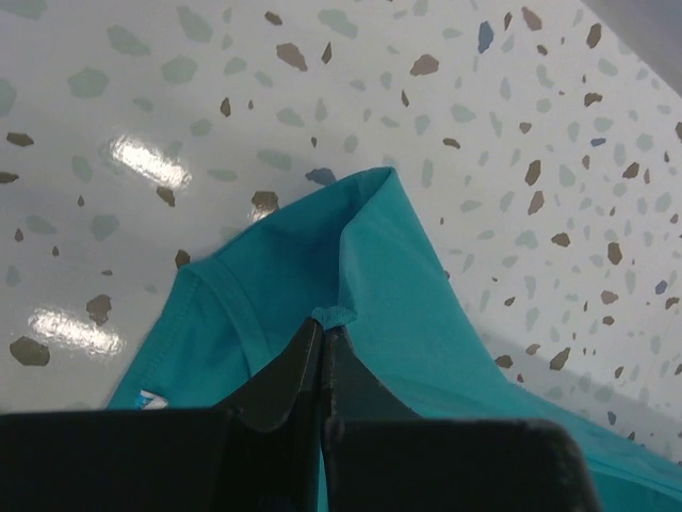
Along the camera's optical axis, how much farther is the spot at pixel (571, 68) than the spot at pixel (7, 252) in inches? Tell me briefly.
4.2 in more distance.

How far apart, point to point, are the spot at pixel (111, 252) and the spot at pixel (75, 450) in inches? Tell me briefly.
Around 8.7 in.

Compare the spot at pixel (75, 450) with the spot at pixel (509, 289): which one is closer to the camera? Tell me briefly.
That's the spot at pixel (75, 450).

